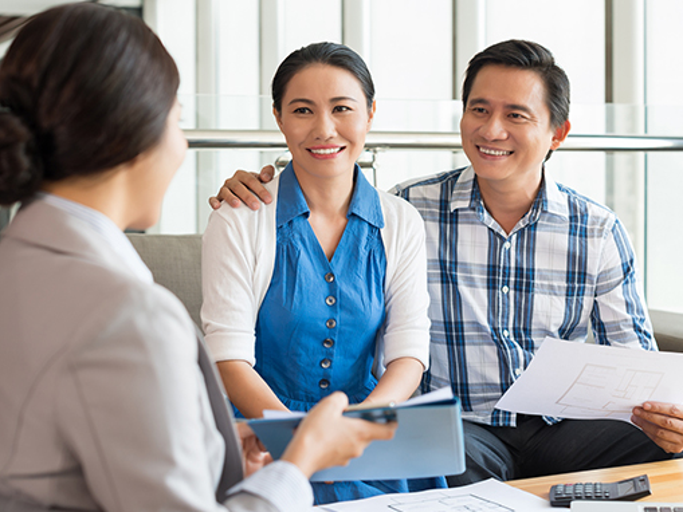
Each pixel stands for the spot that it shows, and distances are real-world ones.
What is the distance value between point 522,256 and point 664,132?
1.55 m

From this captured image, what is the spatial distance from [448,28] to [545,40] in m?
0.78

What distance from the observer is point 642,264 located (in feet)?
11.5

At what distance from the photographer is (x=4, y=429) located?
0.72m

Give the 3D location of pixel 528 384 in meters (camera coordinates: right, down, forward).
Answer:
(0.34, 0.23, 1.46)

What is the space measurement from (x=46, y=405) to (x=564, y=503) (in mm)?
787

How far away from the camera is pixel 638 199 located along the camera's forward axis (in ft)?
11.2

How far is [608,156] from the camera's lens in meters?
3.44

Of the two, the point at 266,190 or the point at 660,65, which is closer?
the point at 266,190

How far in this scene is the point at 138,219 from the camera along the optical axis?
0.88 metres

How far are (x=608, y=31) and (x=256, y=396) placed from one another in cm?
296

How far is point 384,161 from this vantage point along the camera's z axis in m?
2.77

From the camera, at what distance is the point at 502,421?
1.75 m

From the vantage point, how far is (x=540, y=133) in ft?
5.93

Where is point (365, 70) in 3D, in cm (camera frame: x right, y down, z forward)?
(5, -37, 162)

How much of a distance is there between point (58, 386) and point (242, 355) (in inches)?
30.9

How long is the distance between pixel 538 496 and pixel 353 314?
513mm

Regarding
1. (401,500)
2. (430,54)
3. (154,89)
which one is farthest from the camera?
(430,54)

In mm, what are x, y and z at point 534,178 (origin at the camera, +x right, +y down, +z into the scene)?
(450, -180, 1859)

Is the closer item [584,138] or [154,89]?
[154,89]

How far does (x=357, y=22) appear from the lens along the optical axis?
17.2 feet

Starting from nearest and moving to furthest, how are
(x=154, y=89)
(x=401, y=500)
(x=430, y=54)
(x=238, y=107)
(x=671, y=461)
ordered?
(x=154, y=89) → (x=401, y=500) → (x=671, y=461) → (x=238, y=107) → (x=430, y=54)

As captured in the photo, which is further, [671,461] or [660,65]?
[660,65]
